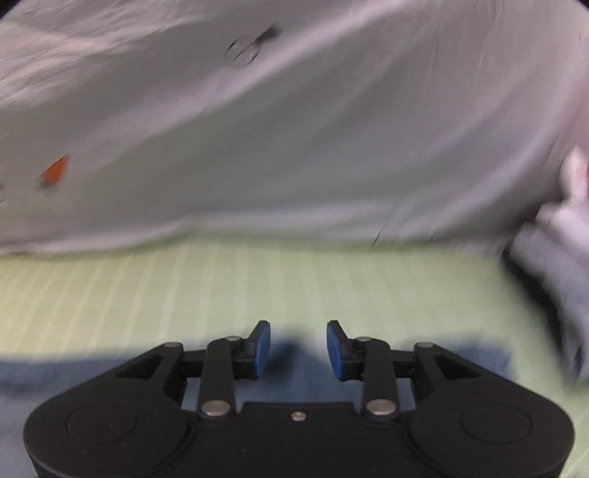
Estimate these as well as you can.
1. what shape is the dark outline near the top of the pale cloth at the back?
roughly a circle
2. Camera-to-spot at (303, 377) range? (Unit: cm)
Roughly 20 centimetres
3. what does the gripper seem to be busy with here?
it looks like it's handling or folding clothes.
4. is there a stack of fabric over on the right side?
yes, there is
